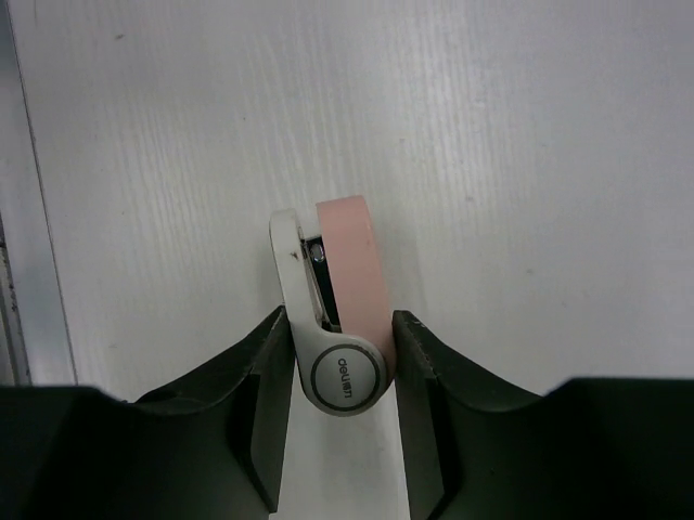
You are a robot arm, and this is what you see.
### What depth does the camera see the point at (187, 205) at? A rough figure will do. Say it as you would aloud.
seventeen centimetres

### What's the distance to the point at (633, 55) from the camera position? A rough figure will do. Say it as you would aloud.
seventeen centimetres

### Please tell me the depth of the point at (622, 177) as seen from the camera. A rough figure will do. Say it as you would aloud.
eighteen centimetres

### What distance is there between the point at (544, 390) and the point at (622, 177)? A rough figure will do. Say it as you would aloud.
ten centimetres

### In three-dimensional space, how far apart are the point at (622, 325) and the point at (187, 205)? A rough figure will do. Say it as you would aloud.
nineteen centimetres

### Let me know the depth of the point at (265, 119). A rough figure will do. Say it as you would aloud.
seventeen centimetres

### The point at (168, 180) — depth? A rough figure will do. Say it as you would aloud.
seventeen centimetres

